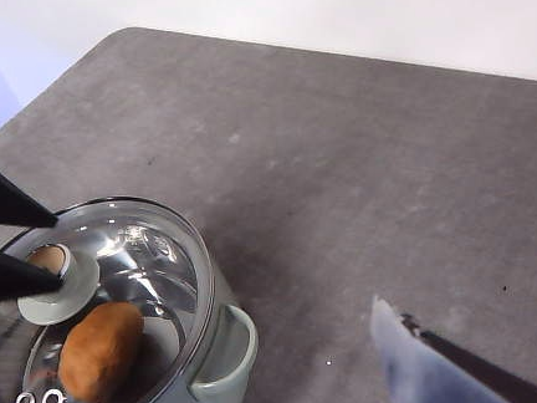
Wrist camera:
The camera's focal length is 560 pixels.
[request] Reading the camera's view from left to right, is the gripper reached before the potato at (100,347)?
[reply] No.
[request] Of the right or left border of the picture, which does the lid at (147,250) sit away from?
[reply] Right.
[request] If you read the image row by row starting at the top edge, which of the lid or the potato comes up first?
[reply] The lid.
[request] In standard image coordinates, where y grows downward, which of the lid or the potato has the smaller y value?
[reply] The lid.
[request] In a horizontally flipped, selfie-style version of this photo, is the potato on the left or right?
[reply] Right.
